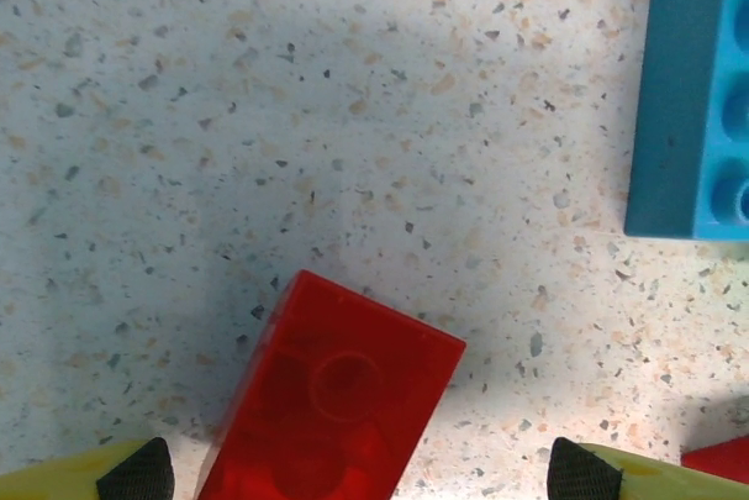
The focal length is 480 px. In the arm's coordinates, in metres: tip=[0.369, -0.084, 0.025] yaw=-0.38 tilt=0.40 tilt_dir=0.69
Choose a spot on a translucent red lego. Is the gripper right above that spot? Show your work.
Translucent red lego: at (327, 421)
Spot straight below the gripper: (360, 466)
Offset right in the picture ≈ -0.007 m
Offset up in the picture ≈ 0.013 m
Picture right, in the arm's axes = (cos(yaw), sin(yaw)) = (cos(-0.38), sin(-0.38)) = (0.929, -0.371)
Picture up, in the arm's axes = (-sin(yaw), cos(yaw)) = (0.371, 0.929)
Move = offset right × picture right + offset up × picture up = -0.007 × (0.929, -0.371) + 0.013 × (0.371, 0.929) = (-0.002, 0.015) m
Goal = tip + move = (0.369, -0.084) + (-0.002, 0.015) = (0.367, -0.069) m
Length of the move = √((-0.002)² + 0.015²) = 0.015 m
Lined up (within 0.02 m)? 0.015 < 0.02, so yes
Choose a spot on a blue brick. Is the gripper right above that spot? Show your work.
Blue brick: at (694, 117)
Spot straight below the gripper: (360, 466)
Offset right in the picture ≈ 0.065 m
Offset up in the picture ≈ 0.068 m
Picture right, in the arm's axes = (cos(yaw), sin(yaw)) = (cos(-0.38), sin(-0.38)) = (0.929, -0.371)
Picture up, in the arm's axes = (-sin(yaw), cos(yaw)) = (0.371, 0.929)
Move = offset right × picture right + offset up × picture up = 0.065 × (0.929, -0.371) + 0.068 × (0.371, 0.929) = (0.086, 0.039) m
Goal = tip + move = (0.369, -0.084) + (0.086, 0.039) = (0.455, -0.045) m
Length of the move = √(0.086² + 0.039²) = 0.094 m
Lined up (within 0.02 m)? 0.094 ≥ 0.02, so no
